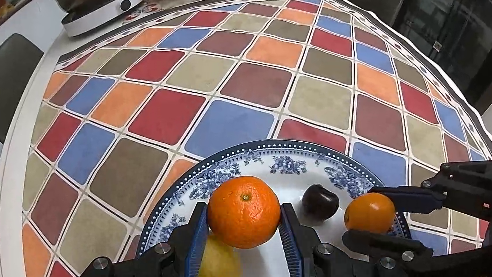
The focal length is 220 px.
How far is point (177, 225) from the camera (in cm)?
14.6
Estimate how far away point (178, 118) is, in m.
0.21
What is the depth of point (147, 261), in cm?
6.7
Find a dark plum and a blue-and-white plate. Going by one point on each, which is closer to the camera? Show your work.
Dark plum: pixel (319, 204), depth ≈ 14.0 cm
Blue-and-white plate: pixel (267, 149), depth ≈ 17.3 cm
Compare the depths: 14.0 < 17.3
Closer to the camera: dark plum
